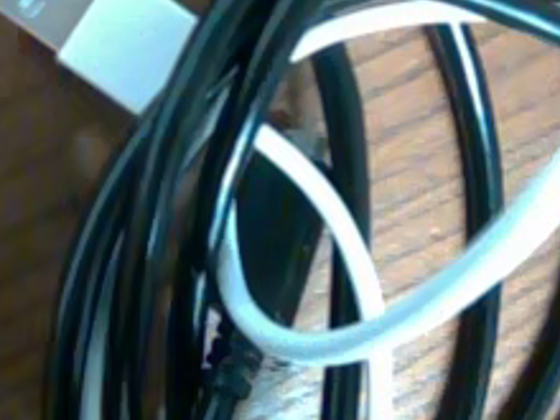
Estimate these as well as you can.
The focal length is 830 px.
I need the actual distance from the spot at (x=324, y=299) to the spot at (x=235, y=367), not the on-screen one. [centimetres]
Best guess: 2.5 centimeters.

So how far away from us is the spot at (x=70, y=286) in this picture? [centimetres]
The camera is 9.3 centimeters from the spot at (x=70, y=286).

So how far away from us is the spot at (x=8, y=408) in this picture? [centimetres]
It's about 10.2 centimeters away.

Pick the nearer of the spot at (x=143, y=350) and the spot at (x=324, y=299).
Should be the spot at (x=143, y=350).

